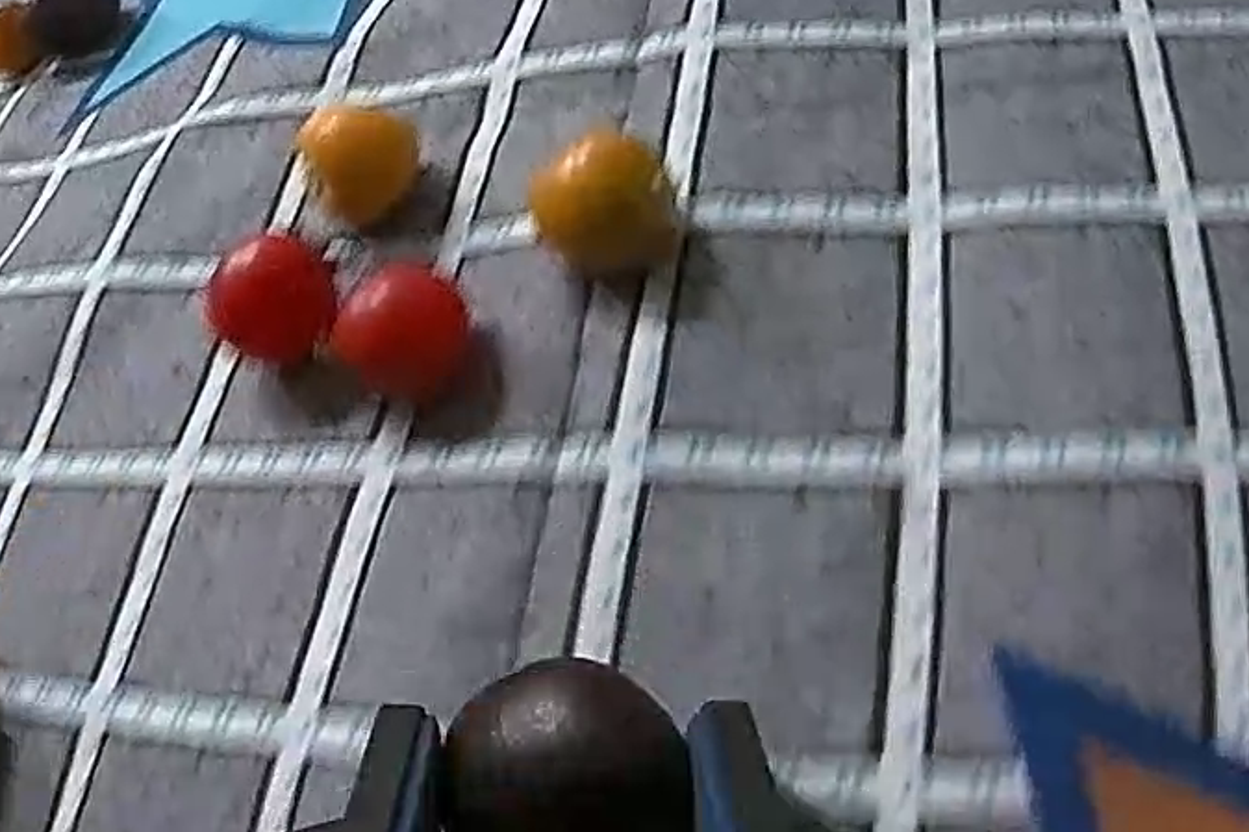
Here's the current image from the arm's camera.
[request] I'd like to know the width of the yellow fruit at pixel (362, 156). Answer in cm. A rough figure will do. Return JSON.
[reply] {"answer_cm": 2}
[request] Q: distance between the yellow fruit at pixel (362, 156) and the red tomato at pixel (269, 299)? Answer in cm. A rough figure will do. Return JSON.
[reply] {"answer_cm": 3}
[request] What's the camera's distance to the red tomato at pixel (269, 299)? Answer in cm. A rough figure will do. Return JSON.
[reply] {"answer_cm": 17}
